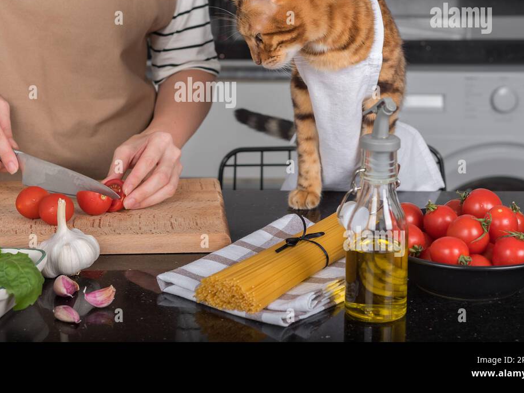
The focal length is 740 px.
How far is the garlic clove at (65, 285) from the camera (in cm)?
92.7
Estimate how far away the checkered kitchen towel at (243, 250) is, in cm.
95.1
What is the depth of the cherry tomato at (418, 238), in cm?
93.8
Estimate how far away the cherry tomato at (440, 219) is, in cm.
98.0
